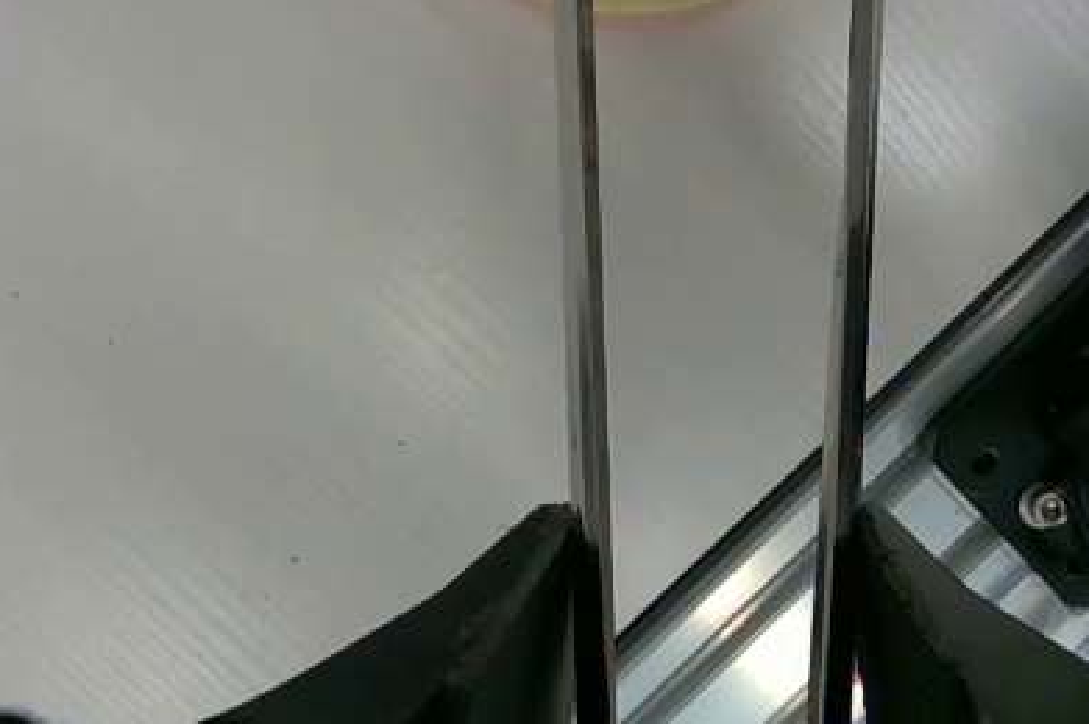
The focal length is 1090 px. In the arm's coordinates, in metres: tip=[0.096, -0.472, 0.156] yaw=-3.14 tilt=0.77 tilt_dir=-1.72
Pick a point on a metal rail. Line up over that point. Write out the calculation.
Metal rail: pixel (1059, 254)
Where the gripper would land: (642, 403)
Gap right in the image: about 0.113 m
Gap up in the image: about 0.039 m
Image right, in the arm's axes = (cos(yaw), sin(yaw)) = (cos(-3.14), sin(-3.14)) = (-1.000, -0.002)
Image up, in the arm's axes = (-sin(yaw), cos(yaw)) = (0.002, -1.000)
Move = gap right * image right + gap up * image up = 0.113 * (-1.000, -0.002) + 0.039 * (0.002, -1.000) = (-0.113, -0.039) m
Goal = tip + move = (0.096, -0.472) + (-0.113, -0.039) = (-0.017, -0.511) m
Distance to move = sqrt((-0.113)^2 + (-0.039)^2) = 0.120 m
Lined up before the move (within 0.02 m)? 0.120 >= 0.02, so no
